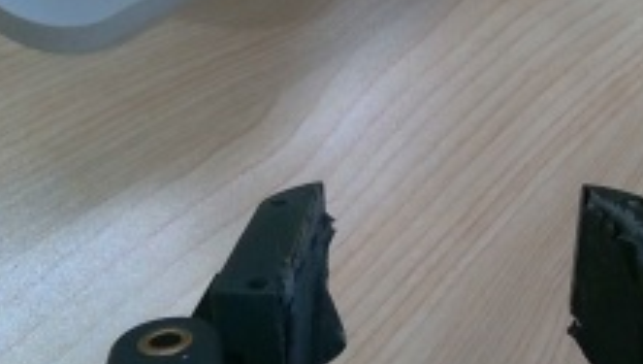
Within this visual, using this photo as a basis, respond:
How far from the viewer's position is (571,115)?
0.239 meters

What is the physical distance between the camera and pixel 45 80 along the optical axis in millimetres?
178

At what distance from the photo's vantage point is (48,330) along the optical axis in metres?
0.153

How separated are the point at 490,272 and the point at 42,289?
0.128m

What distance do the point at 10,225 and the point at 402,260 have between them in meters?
0.105

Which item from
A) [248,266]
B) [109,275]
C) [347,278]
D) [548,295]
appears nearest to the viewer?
[248,266]

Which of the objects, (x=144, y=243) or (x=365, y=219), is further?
(x=365, y=219)

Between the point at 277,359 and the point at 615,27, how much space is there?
25.2cm

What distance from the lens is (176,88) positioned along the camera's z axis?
0.189 meters

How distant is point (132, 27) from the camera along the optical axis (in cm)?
18.9

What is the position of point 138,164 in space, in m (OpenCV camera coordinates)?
(-0.049, -0.004, 0.176)

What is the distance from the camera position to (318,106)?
0.203 meters

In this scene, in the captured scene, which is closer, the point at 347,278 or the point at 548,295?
the point at 347,278

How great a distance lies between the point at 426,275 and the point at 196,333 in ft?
0.414

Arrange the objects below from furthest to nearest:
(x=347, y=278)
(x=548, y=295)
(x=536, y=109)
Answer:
(x=536, y=109), (x=548, y=295), (x=347, y=278)

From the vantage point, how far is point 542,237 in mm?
212

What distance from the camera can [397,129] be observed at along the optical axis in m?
0.210

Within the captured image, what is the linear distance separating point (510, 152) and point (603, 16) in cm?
9.6

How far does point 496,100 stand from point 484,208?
4.5cm

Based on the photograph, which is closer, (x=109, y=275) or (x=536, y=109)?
(x=109, y=275)

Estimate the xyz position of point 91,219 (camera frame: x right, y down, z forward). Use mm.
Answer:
(-58, 10, 167)

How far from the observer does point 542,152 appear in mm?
227

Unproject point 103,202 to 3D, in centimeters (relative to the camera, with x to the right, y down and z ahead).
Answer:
(-5.6, 0.6, 16.9)
